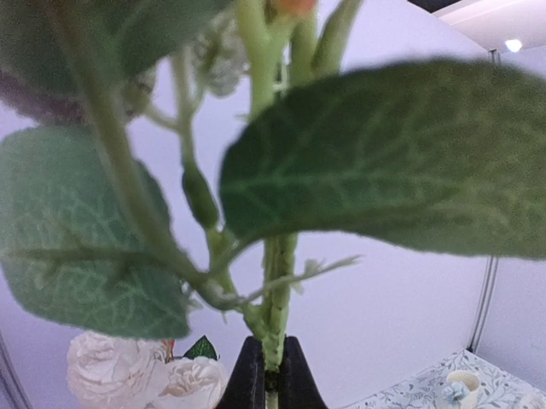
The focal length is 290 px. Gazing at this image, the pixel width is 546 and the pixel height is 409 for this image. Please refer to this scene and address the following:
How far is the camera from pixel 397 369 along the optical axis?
61.0cm

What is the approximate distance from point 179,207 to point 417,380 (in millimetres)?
747

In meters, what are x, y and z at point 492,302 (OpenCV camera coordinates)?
(0.692, 0.315, 0.685)

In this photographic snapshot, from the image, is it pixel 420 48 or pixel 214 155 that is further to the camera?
pixel 420 48

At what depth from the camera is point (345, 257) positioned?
20.17 inches

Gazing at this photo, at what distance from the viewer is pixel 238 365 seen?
7.2 centimetres

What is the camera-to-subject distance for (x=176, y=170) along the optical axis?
389 millimetres

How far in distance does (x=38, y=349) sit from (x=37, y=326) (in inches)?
1.85

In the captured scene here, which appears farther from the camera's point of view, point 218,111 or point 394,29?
point 394,29

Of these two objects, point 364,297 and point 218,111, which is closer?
point 218,111

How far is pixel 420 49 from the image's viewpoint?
520 millimetres

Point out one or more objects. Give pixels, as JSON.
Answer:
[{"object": "green stem", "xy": [275, 281]}]

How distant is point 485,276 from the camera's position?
2.305 ft

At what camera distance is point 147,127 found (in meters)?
0.372

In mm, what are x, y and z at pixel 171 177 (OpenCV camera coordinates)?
(-138, -32, 388)

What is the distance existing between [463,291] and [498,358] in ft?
0.989

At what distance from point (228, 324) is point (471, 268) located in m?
0.674

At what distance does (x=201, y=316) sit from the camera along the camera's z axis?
42.8 centimetres
